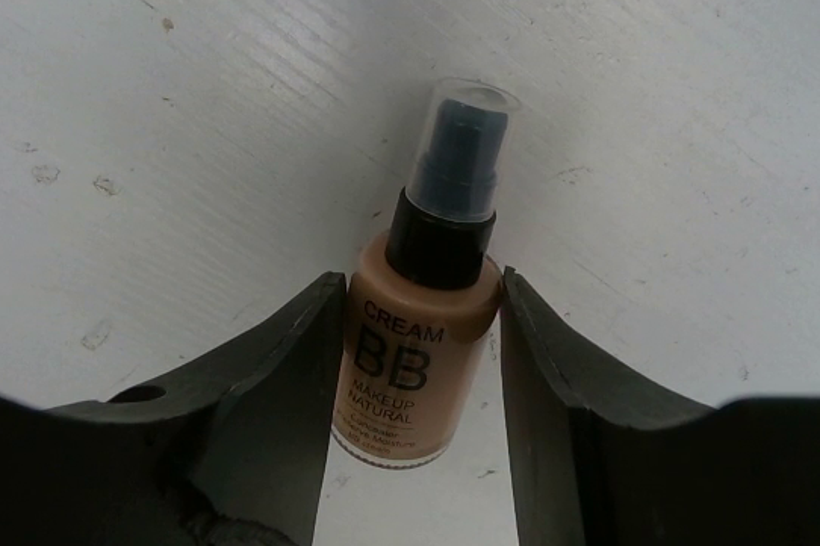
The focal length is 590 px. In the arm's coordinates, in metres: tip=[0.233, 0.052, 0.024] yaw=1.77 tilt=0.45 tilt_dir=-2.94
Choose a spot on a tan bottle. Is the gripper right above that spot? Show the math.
Tan bottle: at (425, 286)
Going straight down, the gripper lands at: (423, 285)
Error right in the picture ≈ 0.001 m
Error up in the picture ≈ 0.010 m
Picture right, in the arm's axes = (cos(yaw), sin(yaw)) = (cos(1.77), sin(1.77)) = (-0.198, 0.980)
Picture up, in the arm's axes = (-sin(yaw), cos(yaw)) = (-0.980, -0.198)
Move = error right · picture right + error up · picture up = 0.001 · (-0.198, 0.980) + 0.010 · (-0.980, -0.198) = (-0.010, -0.001) m
New position = tip + move = (0.233, 0.052) + (-0.010, -0.001) = (0.223, 0.051) m
Length of the move = √((-0.010)² + (-0.001)²) = 0.010 m
Lined up (within 0.02 m)? 0.010 < 0.02, so yes
